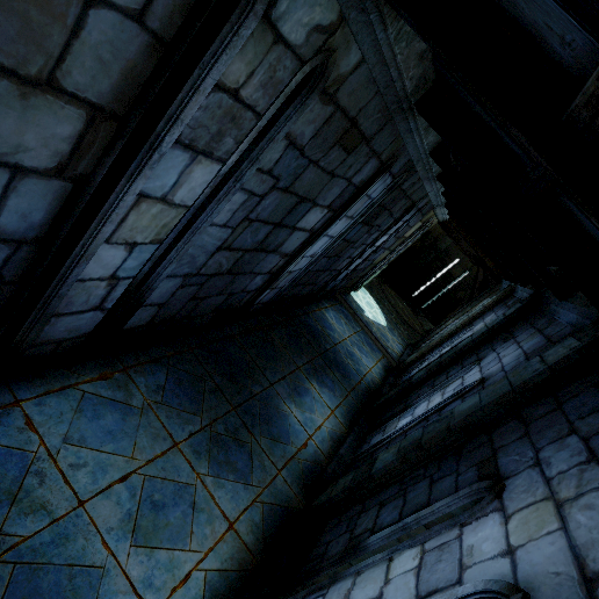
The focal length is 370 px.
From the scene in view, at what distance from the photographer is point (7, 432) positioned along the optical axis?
305 cm

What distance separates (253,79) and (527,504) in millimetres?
3202

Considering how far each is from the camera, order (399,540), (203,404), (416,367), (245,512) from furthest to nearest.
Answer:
(416,367) → (203,404) → (245,512) → (399,540)

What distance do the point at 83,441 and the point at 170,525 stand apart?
3.70 ft

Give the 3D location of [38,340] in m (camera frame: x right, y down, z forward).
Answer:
(-2.30, 0.37, 3.33)

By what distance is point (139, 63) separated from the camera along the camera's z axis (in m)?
1.96

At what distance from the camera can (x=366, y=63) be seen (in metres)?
3.15

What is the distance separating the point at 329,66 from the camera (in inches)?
113

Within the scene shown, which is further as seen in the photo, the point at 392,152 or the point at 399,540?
the point at 392,152

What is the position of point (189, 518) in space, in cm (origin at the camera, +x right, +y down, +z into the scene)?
(-109, 219, 361)

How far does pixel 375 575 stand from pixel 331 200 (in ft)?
13.8

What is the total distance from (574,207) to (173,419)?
4.53 meters

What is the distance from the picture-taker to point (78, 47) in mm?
1728

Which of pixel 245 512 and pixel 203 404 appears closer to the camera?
pixel 245 512

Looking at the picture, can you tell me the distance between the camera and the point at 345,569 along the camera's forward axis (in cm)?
316

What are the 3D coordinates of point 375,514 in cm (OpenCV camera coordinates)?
(76, 215, 355)

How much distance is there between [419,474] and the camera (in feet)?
12.1

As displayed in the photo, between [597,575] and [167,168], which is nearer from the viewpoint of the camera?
[597,575]

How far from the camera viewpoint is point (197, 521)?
364 centimetres

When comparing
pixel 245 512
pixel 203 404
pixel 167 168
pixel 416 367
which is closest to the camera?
pixel 167 168

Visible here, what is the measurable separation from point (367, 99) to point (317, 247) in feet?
10.1

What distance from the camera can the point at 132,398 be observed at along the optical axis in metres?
4.09

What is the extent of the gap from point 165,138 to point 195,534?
3495 millimetres
